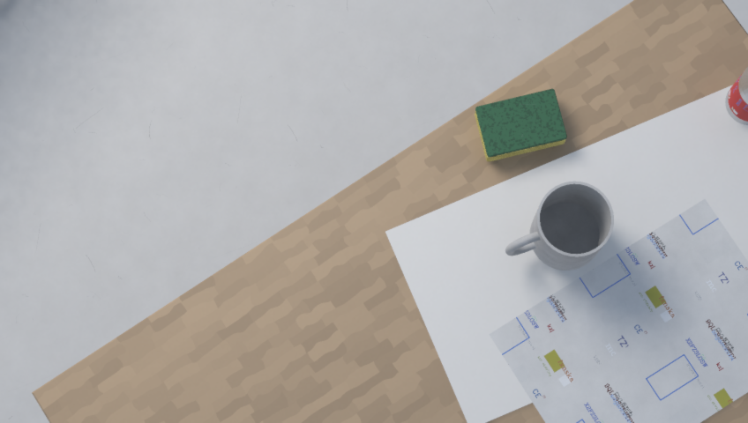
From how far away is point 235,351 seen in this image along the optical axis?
159.5 cm

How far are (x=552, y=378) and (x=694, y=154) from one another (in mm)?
311

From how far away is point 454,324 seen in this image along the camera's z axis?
62.59 inches

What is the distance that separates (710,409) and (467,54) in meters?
0.95

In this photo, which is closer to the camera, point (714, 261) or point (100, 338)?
point (714, 261)

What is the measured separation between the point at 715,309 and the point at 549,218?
0.22 m

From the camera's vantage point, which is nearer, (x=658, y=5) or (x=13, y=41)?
(x=658, y=5)

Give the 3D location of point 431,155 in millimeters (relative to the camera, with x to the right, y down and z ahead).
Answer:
(68, -66, 1628)

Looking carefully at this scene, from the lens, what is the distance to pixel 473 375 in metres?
1.58

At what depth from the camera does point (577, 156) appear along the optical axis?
1.62 meters

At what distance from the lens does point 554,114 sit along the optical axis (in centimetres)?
160.0

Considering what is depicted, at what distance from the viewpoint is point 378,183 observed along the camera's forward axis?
5.329 ft

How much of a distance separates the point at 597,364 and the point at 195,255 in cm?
91.3

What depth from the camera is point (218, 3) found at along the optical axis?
2373 mm

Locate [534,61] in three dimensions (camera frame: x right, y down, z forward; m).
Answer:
(0.270, -0.254, 2.334)

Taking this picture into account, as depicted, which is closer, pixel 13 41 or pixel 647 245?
pixel 647 245

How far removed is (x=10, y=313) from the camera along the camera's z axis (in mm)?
2290
